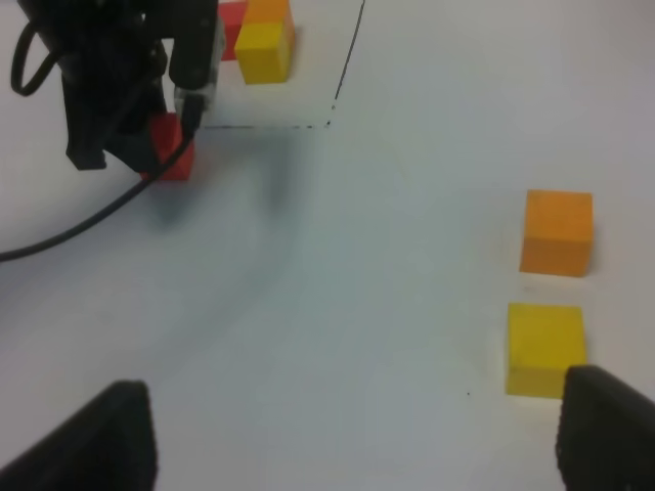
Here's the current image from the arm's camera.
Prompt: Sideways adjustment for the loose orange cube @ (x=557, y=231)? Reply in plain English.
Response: I need to move sideways to line up with the loose orange cube @ (x=557, y=231), and the move is 142 millimeters right.

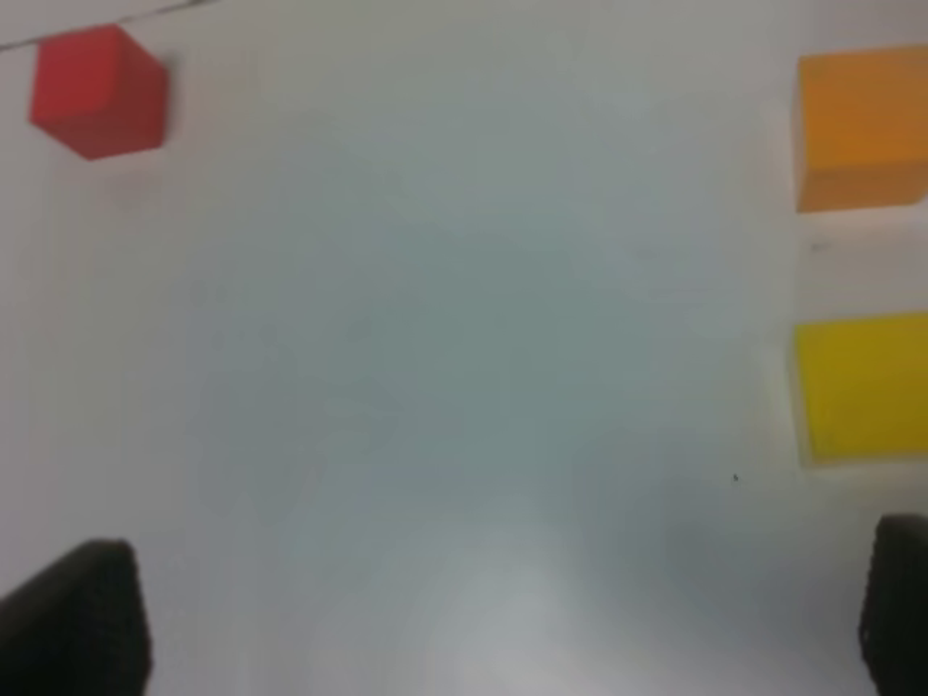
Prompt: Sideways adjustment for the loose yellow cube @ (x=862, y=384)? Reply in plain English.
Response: I need to move sideways to line up with the loose yellow cube @ (x=862, y=384), and the move is 115 millimeters right.

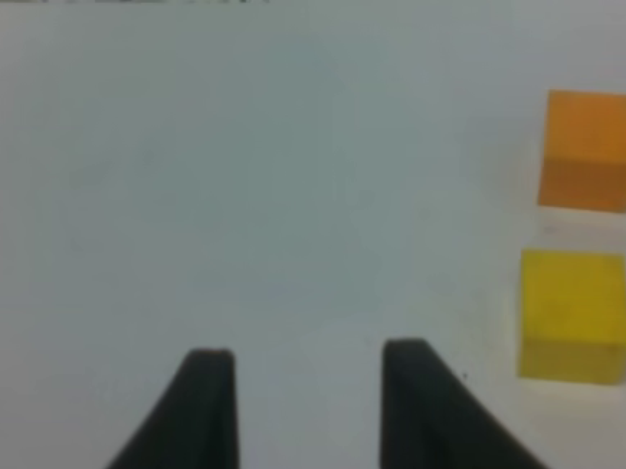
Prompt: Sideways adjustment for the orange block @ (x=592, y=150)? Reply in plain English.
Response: I need to move sideways to line up with the orange block @ (x=592, y=150), and the move is 143 millimeters right.

